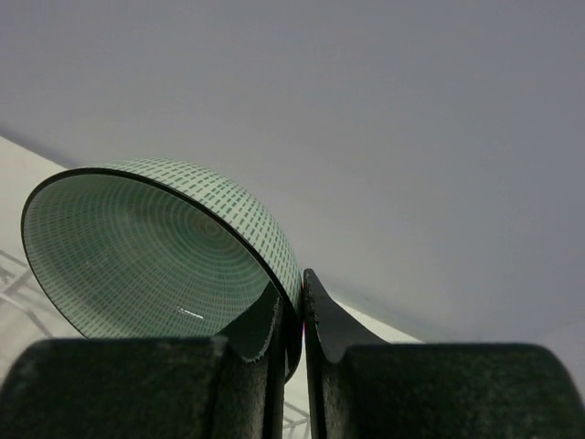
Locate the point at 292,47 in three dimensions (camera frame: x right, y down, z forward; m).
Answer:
(-0.007, -0.187, 0.376)

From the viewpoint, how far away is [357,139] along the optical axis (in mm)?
434

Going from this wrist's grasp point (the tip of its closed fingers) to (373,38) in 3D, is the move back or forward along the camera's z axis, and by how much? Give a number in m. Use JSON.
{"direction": "forward", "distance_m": 0.204}

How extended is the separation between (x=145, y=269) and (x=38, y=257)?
43 millimetres

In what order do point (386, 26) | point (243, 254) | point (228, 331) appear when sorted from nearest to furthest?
point (228, 331) → point (243, 254) → point (386, 26)

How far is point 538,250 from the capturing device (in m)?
0.491

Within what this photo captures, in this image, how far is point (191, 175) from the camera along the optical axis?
11.6 cm

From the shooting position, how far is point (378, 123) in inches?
16.28

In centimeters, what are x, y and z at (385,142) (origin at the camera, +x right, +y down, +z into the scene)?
(10.2, -9.9, 42.9)

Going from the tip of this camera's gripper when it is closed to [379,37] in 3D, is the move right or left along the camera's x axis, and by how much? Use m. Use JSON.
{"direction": "right", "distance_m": 0.080}

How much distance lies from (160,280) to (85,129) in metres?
0.452

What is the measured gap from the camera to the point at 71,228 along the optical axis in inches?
5.74

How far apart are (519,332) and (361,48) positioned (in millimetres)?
560

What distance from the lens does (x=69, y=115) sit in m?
0.506

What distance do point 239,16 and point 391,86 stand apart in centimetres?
17.5

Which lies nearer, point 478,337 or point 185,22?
point 185,22

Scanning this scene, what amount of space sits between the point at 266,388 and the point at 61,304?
0.142 m

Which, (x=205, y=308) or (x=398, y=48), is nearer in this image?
(x=205, y=308)

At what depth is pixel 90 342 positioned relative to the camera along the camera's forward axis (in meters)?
0.034

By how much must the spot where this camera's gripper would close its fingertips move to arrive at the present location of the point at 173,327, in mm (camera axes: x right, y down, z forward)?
(-60, 32, 23)

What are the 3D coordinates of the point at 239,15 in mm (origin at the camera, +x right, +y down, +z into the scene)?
(-61, -215, 365)

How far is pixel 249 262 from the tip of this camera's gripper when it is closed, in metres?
0.031

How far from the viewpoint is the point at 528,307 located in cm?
57.7

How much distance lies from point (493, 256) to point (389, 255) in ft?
0.481

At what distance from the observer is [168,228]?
0.171 metres

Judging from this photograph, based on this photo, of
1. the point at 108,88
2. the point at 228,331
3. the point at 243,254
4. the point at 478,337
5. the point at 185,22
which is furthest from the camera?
the point at 478,337

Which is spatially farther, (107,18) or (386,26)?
(107,18)
